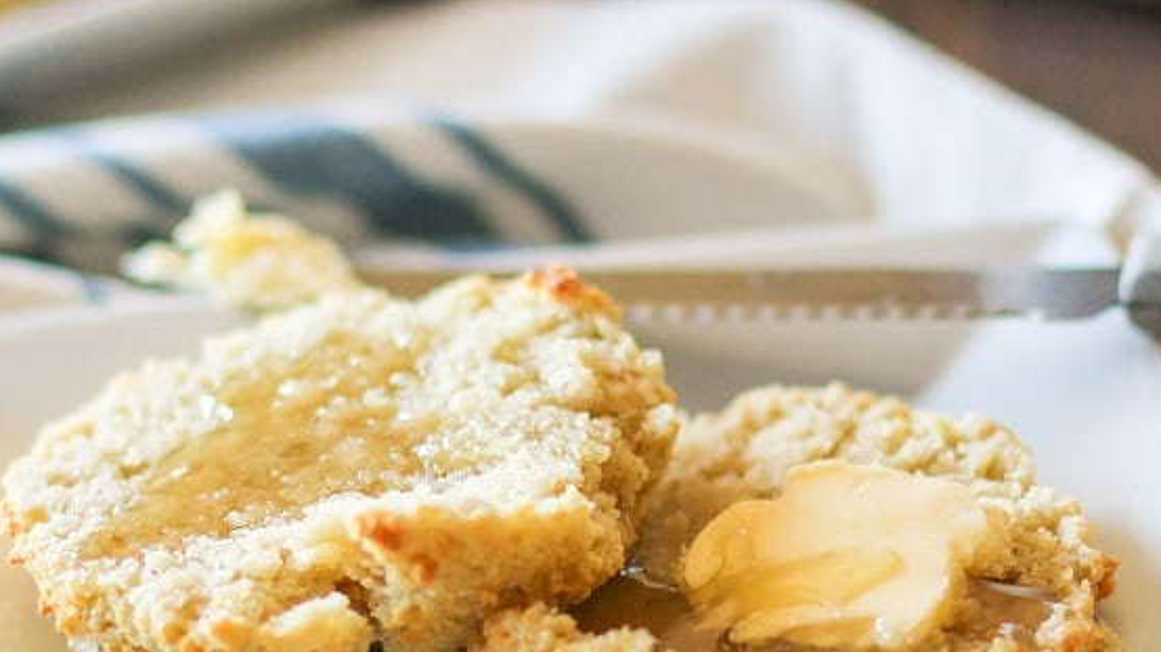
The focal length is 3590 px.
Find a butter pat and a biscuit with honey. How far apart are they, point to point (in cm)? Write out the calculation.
Butter pat: pixel (839, 556), depth: about 40.0 cm
Biscuit with honey: pixel (342, 481), depth: about 41.3 cm
Gap across the image: about 5.6 cm
Depth gap = 41.3 - 40.0 = 1.3 cm
Straight-line distance = sqrt(gap across the image^2 + depth gap^2) = sqrt(5.6^2 + 1.3^2) = 5.7 cm
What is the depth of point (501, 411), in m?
0.415
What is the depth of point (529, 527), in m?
0.390
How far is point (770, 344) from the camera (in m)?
0.459
